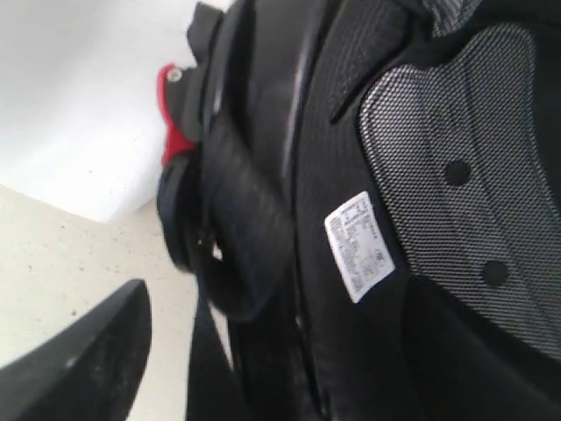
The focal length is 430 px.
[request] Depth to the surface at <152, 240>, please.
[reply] 23.5 cm
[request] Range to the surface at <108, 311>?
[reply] 9.5 cm
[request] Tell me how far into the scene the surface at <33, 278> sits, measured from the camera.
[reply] 23.0 cm
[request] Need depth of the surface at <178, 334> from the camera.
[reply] 22.8 cm
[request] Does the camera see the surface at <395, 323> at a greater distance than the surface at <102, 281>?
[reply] No
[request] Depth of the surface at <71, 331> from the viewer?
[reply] 8.7 cm
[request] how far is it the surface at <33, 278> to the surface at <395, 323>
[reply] 19.5 cm
